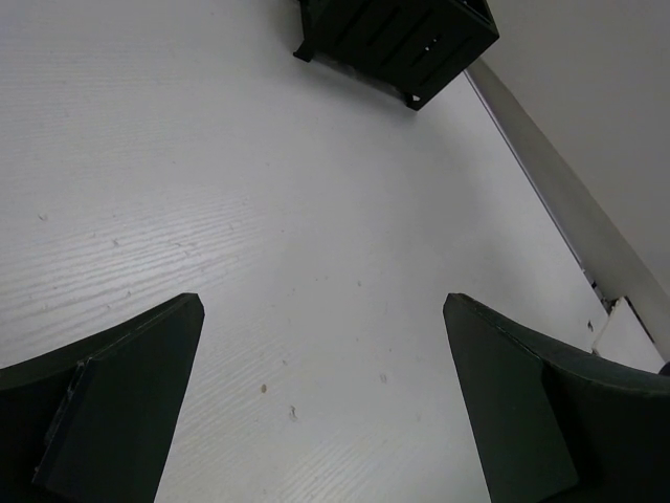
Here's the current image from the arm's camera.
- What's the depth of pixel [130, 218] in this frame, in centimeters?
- Approx. 27.1 cm
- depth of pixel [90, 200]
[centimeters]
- Approx. 26.1 cm
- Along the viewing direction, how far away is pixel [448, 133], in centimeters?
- Approx. 56.8 cm
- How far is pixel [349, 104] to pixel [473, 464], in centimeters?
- Approx. 38.6 cm
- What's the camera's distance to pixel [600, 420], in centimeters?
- Approx. 6.3 cm
